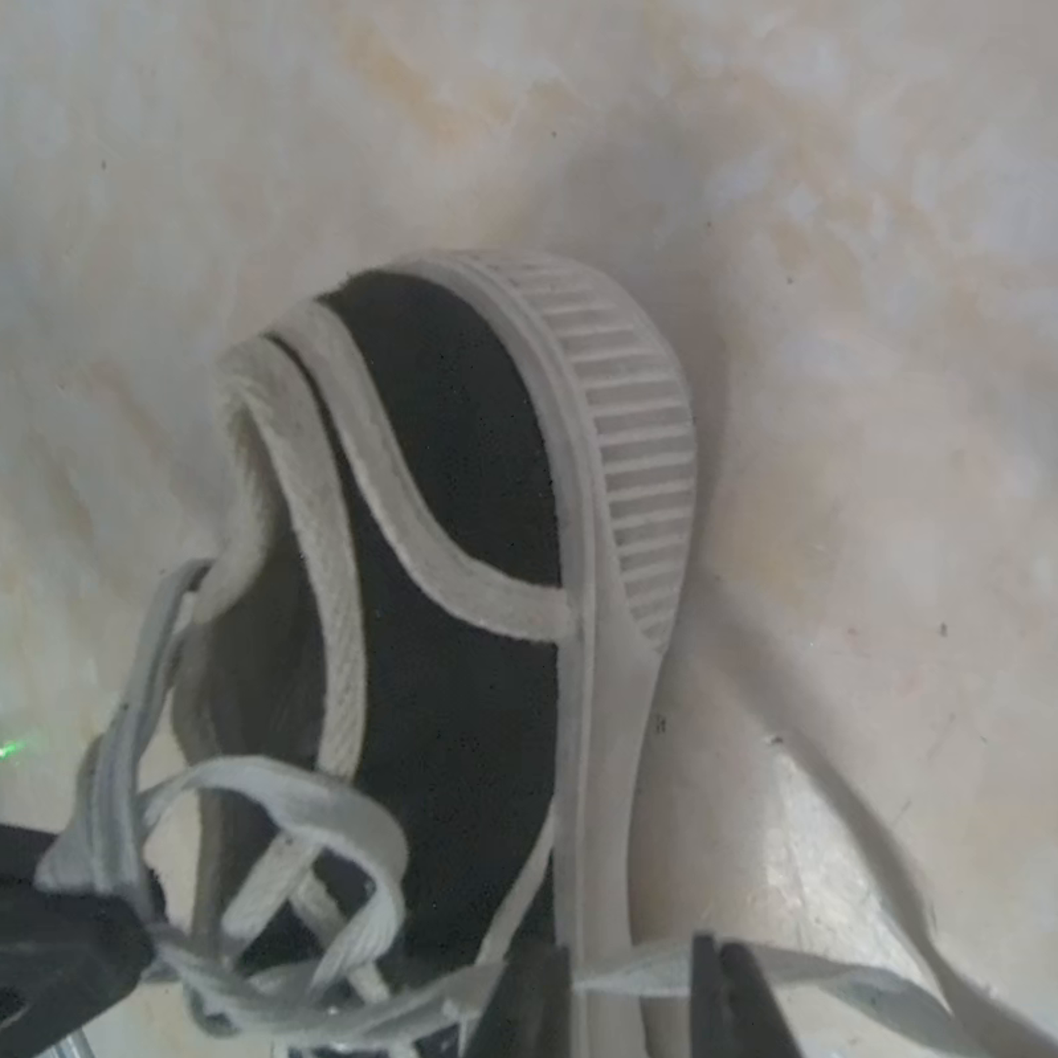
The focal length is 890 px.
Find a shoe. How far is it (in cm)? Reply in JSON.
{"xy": [405, 670], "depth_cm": 12.9}
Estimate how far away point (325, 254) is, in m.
0.238
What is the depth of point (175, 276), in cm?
27.5
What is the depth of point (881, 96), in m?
0.156
